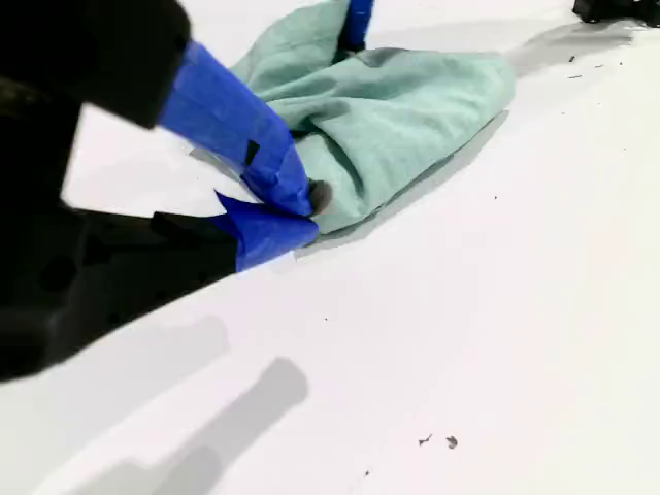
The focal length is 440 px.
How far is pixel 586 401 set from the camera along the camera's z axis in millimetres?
126
